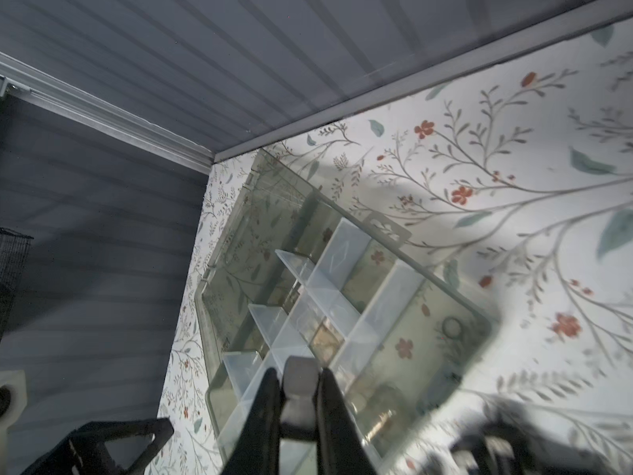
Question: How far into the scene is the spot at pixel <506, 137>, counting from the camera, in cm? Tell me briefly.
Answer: 21.9 centimeters, roughly.

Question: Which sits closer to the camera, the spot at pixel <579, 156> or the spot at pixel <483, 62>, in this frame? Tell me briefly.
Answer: the spot at pixel <579, 156>

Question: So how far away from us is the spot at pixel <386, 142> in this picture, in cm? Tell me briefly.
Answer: Approximately 29.4 centimeters.

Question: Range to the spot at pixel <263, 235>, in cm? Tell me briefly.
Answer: Around 41.6 centimeters.

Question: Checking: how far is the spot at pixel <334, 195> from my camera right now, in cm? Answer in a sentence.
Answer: That's 33.3 centimeters.

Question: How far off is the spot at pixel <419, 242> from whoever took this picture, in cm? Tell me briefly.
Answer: About 25.0 centimeters.

